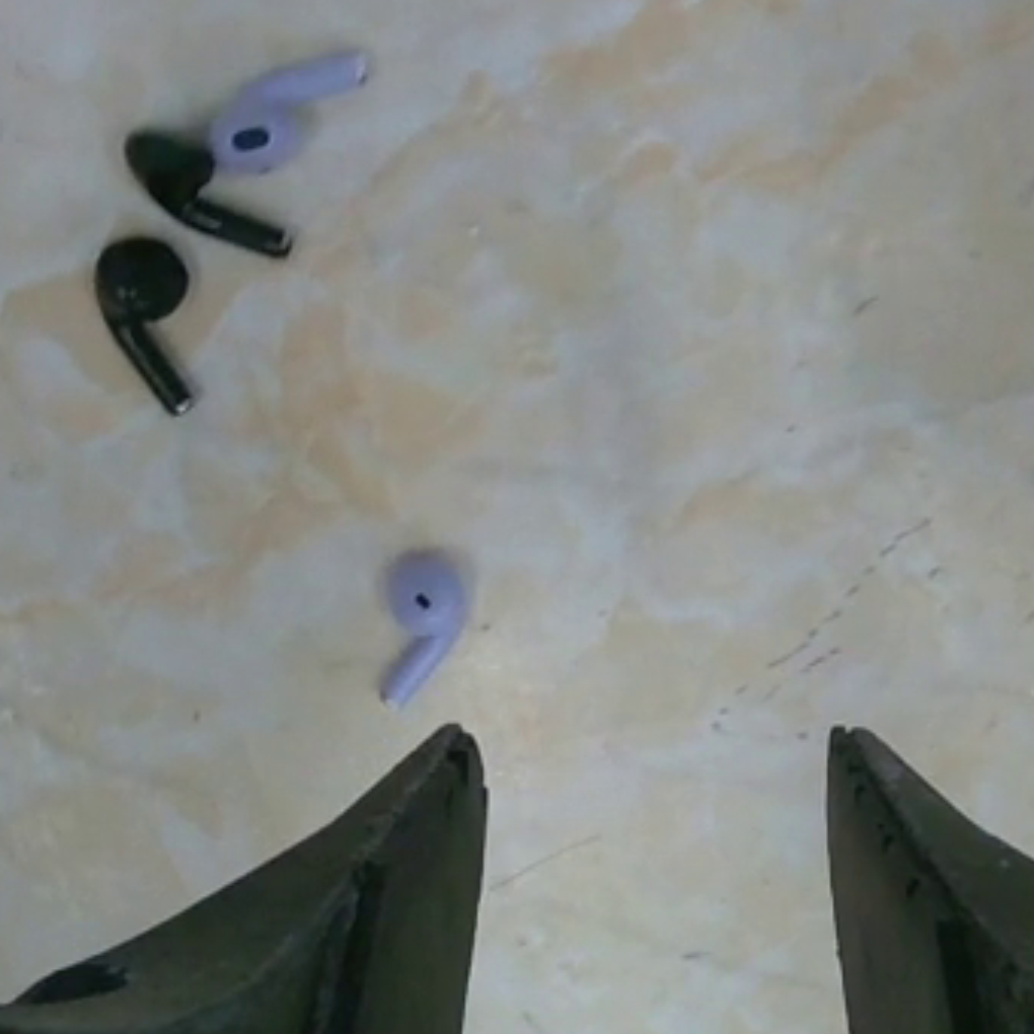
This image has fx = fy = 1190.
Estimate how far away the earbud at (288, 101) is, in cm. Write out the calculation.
Physical size ~ 3.2 cm
Opposite edges: (221, 169), (337, 53)
Size in pixels = sqrt((337 - 221)**2 + (169 - 53)**2) = 164 px
Distance = focal length * physical size / size in pixels = 1190 * 3.2 / 164 = 23.2 cm
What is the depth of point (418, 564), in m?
0.249
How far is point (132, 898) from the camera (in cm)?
25.6
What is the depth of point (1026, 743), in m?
0.292
